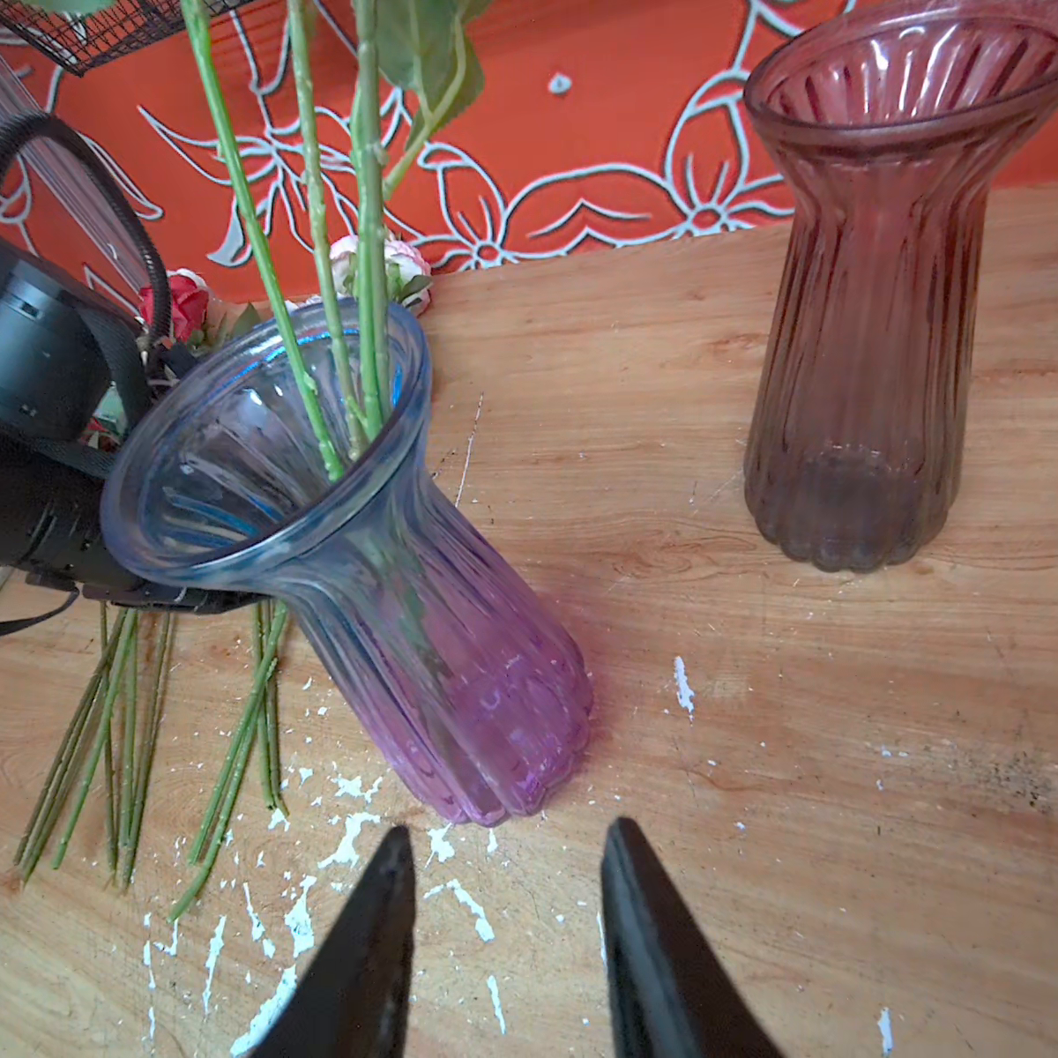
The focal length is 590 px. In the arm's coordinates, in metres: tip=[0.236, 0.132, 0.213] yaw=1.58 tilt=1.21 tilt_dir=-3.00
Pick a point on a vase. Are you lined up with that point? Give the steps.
Vase: pixel (864, 406)
Going straight down, the gripper lands at: (678, 991)
Offset right in the picture: about 0.121 m
Offset up in the picture: about 0.175 m
Picture right, in the arm's axes = (cos(yaw), sin(yaw)) = (cos(1.58), sin(1.58)) = (-0.009, 1.000)
Picture up, in the arm's axes = (-sin(yaw), cos(yaw)) = (-1.000, -0.009)
Move = offset right * picture right + offset up * picture up = 0.121 * (-0.009, 1.000) + 0.175 * (-1.000, -0.009) = (-0.176, 0.119) m
Goal = tip + move = (0.236, 0.132) + (-0.176, 0.119) = (0.060, 0.251) m
Distance to move = sqrt((-0.176)^2 + 0.119^2) = 0.212 m
Lined up (within 0.02 m)? 0.212 >= 0.02, so no
